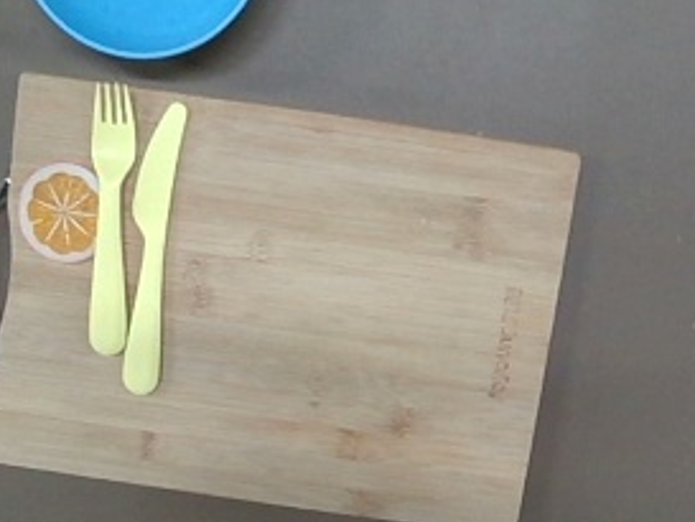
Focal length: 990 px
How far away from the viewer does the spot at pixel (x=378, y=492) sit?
597 millimetres
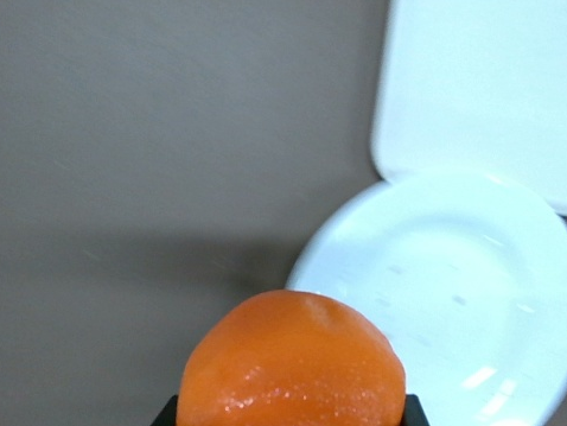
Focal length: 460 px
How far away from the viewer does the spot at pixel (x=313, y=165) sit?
301 millimetres
